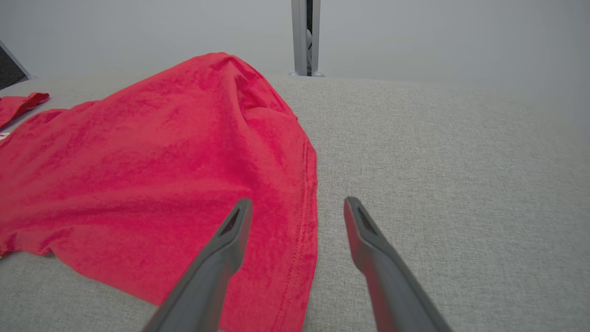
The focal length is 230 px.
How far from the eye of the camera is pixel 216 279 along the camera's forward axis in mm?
69

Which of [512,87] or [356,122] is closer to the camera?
[356,122]

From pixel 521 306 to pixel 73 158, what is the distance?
1.333 ft

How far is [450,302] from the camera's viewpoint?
155 mm

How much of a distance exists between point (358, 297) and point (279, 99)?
0.737 ft

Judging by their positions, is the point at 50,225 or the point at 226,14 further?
the point at 226,14

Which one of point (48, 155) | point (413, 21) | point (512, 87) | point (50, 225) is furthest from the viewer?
point (512, 87)

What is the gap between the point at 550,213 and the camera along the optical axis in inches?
7.63

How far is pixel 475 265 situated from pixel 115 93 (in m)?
0.389

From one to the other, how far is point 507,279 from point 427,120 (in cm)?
19.0

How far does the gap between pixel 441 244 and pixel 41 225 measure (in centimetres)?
33.5

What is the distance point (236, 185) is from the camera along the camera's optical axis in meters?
0.196

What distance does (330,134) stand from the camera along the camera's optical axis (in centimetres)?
26.0

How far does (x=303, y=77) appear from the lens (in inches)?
14.91

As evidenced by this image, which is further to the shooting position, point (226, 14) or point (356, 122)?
point (226, 14)

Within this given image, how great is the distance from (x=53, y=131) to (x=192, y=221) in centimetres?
20.6

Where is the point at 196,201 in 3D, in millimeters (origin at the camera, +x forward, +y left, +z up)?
(191, 84, -14)

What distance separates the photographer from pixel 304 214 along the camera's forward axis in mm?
183

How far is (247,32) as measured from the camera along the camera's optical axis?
57.6 centimetres

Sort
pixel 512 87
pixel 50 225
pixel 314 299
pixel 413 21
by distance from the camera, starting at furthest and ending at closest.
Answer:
1. pixel 512 87
2. pixel 413 21
3. pixel 50 225
4. pixel 314 299

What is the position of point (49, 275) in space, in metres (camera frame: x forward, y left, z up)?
(0.169, 0.194, -0.072)

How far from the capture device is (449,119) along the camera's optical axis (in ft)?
0.925

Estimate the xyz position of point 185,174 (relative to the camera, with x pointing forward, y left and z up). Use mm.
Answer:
(214, 103, 9)
